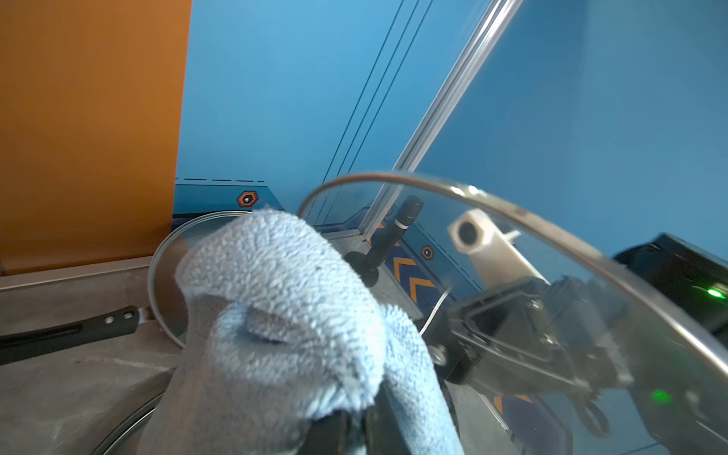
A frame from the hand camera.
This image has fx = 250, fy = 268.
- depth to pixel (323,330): 67 mm
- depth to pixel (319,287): 73 mm
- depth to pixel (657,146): 457 mm
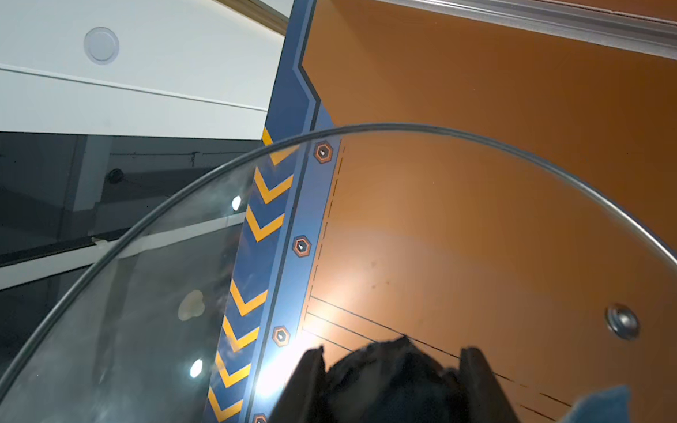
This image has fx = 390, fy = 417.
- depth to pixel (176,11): 1811 mm
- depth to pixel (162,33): 1807 mm
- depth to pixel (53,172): 2204 mm
